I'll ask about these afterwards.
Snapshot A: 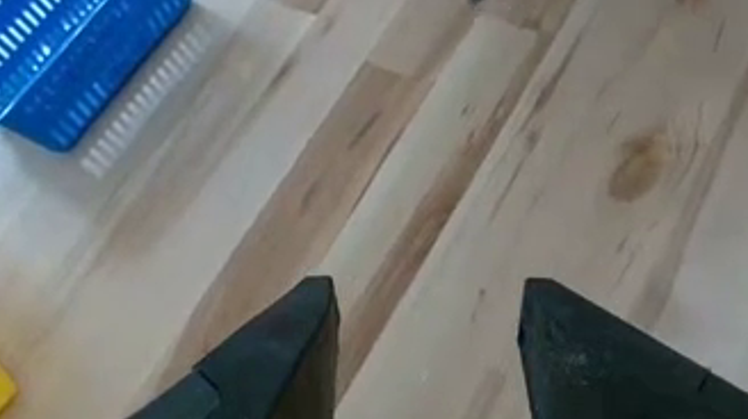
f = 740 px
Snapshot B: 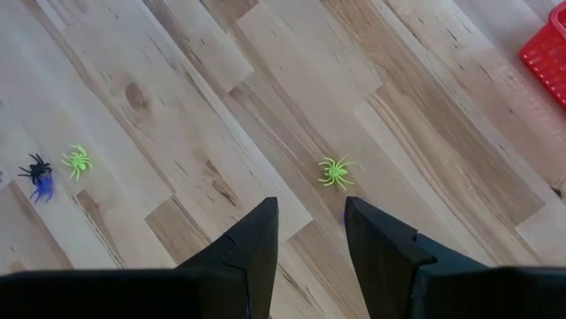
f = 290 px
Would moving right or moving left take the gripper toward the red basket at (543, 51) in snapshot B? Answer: Right
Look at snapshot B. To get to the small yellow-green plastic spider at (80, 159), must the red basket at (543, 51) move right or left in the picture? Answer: Left
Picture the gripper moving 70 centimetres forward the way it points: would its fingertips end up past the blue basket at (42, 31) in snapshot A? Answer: Yes
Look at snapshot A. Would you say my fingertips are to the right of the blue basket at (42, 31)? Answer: Yes
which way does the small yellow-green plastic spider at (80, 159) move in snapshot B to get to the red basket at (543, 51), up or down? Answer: Up
